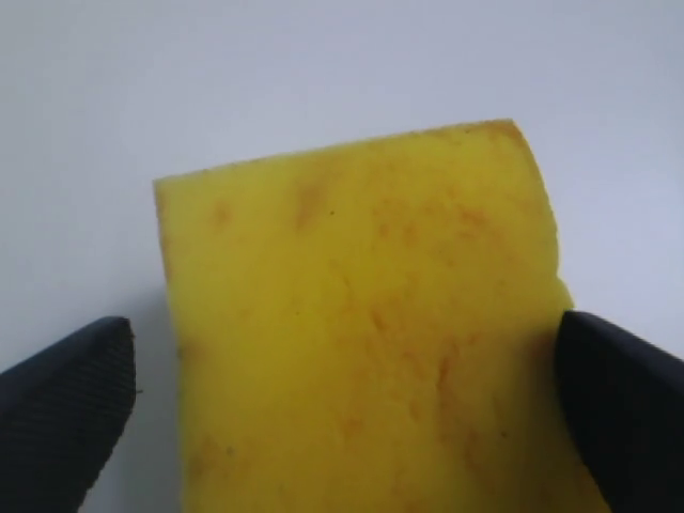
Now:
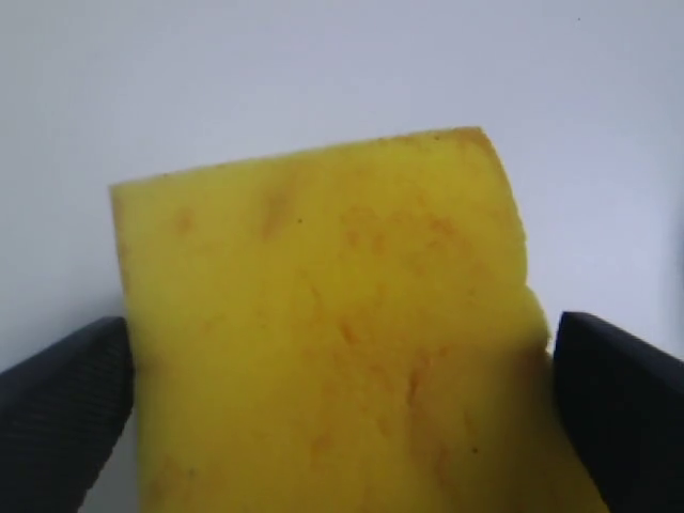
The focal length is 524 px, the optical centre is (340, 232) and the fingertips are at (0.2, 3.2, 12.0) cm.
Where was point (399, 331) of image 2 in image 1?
[429, 320]
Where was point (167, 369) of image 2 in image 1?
[206, 354]
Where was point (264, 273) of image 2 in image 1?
[298, 263]
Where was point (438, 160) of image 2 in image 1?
[469, 153]
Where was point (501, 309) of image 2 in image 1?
[532, 298]
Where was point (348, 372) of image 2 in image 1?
[379, 359]
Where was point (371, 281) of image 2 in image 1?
[402, 271]
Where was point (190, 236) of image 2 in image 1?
[228, 228]
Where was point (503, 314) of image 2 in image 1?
[534, 304]
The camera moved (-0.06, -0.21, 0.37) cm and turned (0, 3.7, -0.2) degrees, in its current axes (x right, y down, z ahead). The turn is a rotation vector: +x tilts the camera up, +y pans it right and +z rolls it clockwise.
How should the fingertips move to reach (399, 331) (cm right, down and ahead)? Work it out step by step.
In image 1: (429, 320)
Lens distortion: small
With the camera's turn undone = (429, 320) rotated by (0, -3.7, 0.2) degrees = (394, 319)
Shift in y = 319 − 331 = -12 px
Pixels from centre = 319 − 232 = 87 px
Depth = (focal length × move down − pixels from centre × move ahead) / shift = (524 × (-0.21) − 87 × 0.37) / (-12) = (-110.04 − 32.19) / (-12) = -142.23 / (-12) = 11.9 cm
Right of the camera = (x − centre x) × depth / focal length = (399 − 340) × 11.9 / 524 = 1.3 cm
Down from the camera = (y − centre y) × depth / focal length = (331 − 232) × 11.9 / 524 = 2.2 cm
Offset = (right, down, depth) − fingertips = (1.3, 2.2, 11.9) − (0.2, 3.2, 12.0) = (1.1, -1.0, -0.1) cm
Between the fingers? yes
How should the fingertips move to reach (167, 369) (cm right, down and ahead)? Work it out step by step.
In image 1: (206, 354)
Lens distortion: small
With the camera's turn undone = (206, 354) rotated by (0, -3.7, 0.2) degrees = (169, 356)
Shift in y = 356 − 369 = -13 px
Pixels from centre = 356 − 232 = 124 px
Depth = (focal length × move down − pixels from centre × move ahead) / shift = (524 × (-0.21) − 124 × 0.37) / (-13) = (-110.04 − 45.88) / (-13) = -155.92 / (-13) = 12.0 cm
Right of the camera = (x − centre x) × depth / focal length = (167 − 340) × 12.0 / 524 = -4.0 cm
Down from the camera = (y − centre y) × depth / focal length = (369 − 232) × 12.0 / 524 = 3.1 cm
Offset = (right, down, depth) − fingertips = (-4.0, 3.1, 12.0) − (0.2, 3.2, 12.0) = (-4.2, -0.1, 0.0) cm
Between the fingers? maybe
